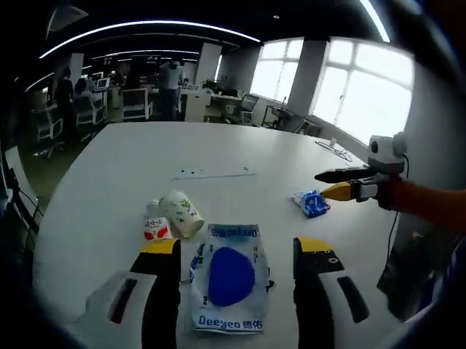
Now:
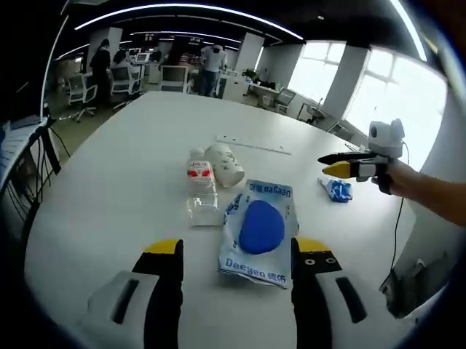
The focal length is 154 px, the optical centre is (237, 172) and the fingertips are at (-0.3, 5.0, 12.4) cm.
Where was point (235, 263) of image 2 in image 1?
[208, 320]
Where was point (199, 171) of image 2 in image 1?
[154, 233]
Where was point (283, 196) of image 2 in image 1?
[249, 237]
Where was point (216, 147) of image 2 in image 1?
[170, 197]
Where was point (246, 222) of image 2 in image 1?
[213, 274]
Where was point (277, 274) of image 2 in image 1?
[252, 321]
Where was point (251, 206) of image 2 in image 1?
[216, 256]
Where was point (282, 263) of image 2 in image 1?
[256, 308]
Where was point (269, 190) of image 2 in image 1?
[232, 233]
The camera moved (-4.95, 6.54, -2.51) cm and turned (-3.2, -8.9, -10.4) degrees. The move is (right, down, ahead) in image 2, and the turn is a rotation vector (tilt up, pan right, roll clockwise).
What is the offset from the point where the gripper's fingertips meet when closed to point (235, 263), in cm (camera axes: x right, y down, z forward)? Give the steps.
Same point in image 1: (208, 320)
Lens distortion: too large to triangulate
Depth by eye ≈ 17.6 cm
Right of the camera ≈ -0.3 cm
Down from the camera ≈ 11.9 cm
Offset = (right, down, depth) − fingertips = (-0.3, 11.9, 17.6) − (-0.3, 5.0, 12.4) = (0.0, 6.9, 5.2) cm
Would closing now pinch that exact spot? no
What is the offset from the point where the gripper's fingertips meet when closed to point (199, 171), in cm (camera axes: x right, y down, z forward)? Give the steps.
Same point in image 1: (154, 233)
Lens distortion: too large to triangulate
Depth by eye ≈ 26.5 cm
Right of the camera ≈ -6.7 cm
Down from the camera ≈ -0.2 cm
Offset = (right, down, depth) − fingertips = (-6.7, -0.2, 26.5) − (-0.3, 5.0, 12.4) = (-6.4, -5.2, 14.1) cm
Would closing now pinch that exact spot? no
